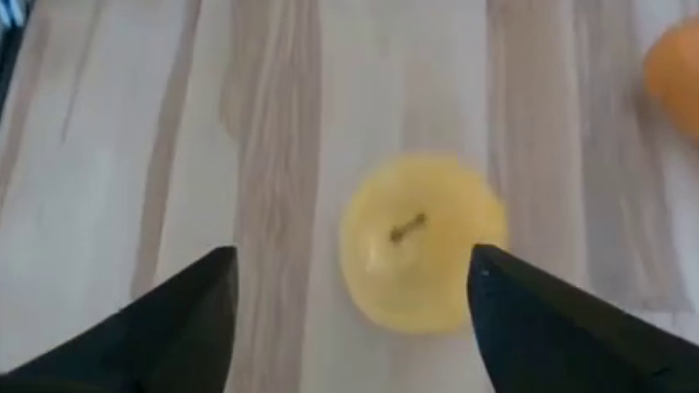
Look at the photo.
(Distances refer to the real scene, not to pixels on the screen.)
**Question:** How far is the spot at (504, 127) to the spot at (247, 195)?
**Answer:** 0.142 meters.

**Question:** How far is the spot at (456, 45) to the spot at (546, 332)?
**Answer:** 0.240 meters.

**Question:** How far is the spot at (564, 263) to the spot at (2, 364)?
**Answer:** 0.314 meters.

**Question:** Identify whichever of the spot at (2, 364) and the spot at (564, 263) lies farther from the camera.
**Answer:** The spot at (2, 364).

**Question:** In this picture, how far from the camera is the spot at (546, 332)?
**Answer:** 0.080 meters.

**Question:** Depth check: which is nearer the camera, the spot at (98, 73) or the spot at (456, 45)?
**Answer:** The spot at (456, 45).

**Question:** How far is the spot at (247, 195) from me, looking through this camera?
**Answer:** 0.297 meters.

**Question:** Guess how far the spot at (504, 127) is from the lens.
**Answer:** 0.276 meters.

